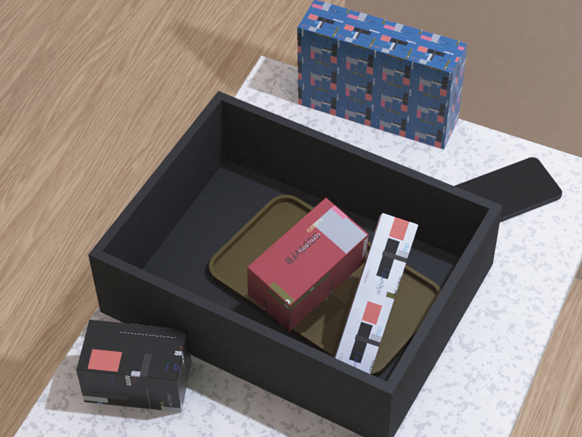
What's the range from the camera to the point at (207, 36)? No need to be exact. The distance between the camera and the point at (207, 36) comes out to 3.1 m.
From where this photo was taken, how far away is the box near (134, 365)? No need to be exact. The distance between the camera and the box near (134, 365) comes out to 1.6 m.
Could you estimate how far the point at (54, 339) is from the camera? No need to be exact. The distance from the camera to the point at (54, 339) is 2.6 m.
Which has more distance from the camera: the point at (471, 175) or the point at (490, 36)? As for the point at (490, 36) and the point at (471, 175), the farther away is the point at (490, 36).
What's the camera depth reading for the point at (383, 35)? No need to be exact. The depth of the point at (383, 35) is 1.8 m.
